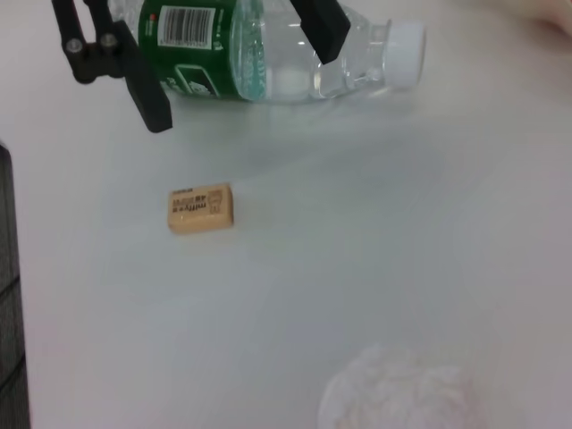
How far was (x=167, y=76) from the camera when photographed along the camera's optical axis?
305 millimetres

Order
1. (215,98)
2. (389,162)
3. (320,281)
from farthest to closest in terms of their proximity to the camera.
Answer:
1. (215,98)
2. (389,162)
3. (320,281)

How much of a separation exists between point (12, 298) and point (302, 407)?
1.236 m

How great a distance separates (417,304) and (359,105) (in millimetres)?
125

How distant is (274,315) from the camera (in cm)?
25.2

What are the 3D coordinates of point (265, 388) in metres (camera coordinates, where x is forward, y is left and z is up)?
(0.235, 0.011, -0.074)

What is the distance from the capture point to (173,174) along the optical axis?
30.7 centimetres

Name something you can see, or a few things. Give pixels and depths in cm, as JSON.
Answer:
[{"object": "eraser", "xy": [201, 208], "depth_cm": 27.6}, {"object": "bottle", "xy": [269, 46], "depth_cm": 28.7}]

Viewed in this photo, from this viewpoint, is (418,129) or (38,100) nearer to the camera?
(418,129)

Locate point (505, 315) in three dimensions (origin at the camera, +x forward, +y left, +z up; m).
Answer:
(0.235, -0.092, -0.043)

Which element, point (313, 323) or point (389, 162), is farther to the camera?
point (389, 162)

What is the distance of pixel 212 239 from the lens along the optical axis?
279mm

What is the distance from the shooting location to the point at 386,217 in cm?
27.0

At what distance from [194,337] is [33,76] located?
0.234 meters

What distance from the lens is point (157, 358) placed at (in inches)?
9.84

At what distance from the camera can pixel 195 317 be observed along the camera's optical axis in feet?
0.845

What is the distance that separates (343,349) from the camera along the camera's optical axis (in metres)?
0.238

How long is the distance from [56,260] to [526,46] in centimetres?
28.7
